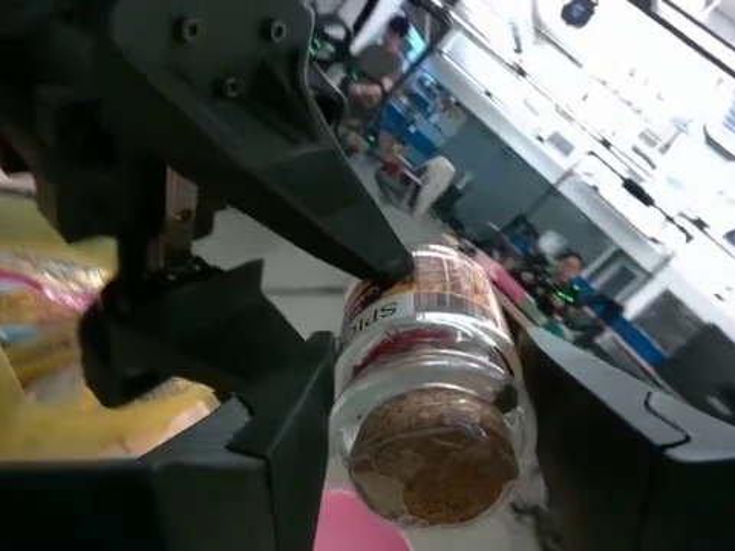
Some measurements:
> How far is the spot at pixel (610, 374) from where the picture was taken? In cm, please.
8.0 centimeters.
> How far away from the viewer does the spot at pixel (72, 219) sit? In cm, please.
15.1 centimeters.
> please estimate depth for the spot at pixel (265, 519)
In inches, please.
2.4 inches.
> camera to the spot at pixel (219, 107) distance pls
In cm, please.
12.1 centimeters.
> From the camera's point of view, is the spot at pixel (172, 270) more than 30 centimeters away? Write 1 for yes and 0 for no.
0
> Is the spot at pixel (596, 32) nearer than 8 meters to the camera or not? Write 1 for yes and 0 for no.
1
